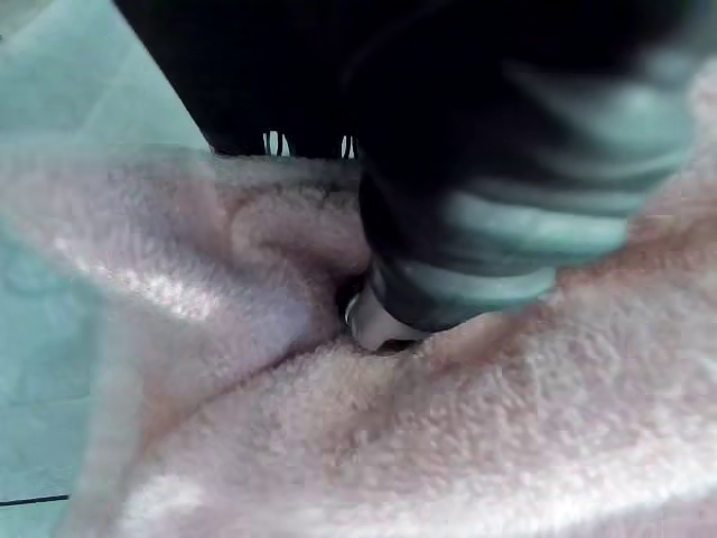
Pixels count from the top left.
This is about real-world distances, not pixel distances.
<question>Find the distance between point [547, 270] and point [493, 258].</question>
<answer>1.5 centimeters</answer>
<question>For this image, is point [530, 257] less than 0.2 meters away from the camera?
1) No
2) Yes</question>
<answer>2</answer>
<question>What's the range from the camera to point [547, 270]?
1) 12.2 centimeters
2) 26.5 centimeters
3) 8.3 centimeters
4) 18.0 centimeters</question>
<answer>3</answer>
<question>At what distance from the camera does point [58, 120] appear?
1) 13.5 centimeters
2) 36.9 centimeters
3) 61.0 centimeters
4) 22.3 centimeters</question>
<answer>1</answer>
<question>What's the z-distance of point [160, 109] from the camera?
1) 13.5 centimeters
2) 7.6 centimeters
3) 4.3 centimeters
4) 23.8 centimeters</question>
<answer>1</answer>
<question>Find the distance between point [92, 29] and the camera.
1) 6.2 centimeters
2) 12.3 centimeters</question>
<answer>2</answer>
